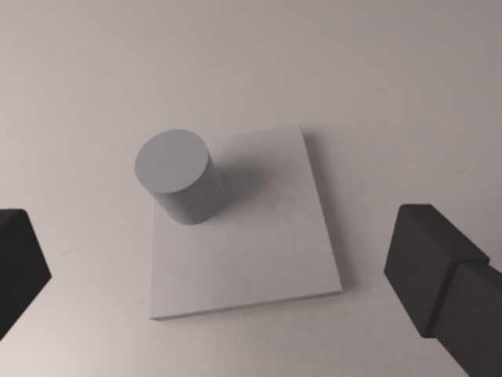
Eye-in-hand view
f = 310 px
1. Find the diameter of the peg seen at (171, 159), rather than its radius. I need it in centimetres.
3
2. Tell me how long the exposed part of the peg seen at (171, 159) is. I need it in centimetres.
4
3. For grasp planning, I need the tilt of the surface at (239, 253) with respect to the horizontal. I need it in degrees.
0
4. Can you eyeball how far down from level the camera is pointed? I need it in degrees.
62
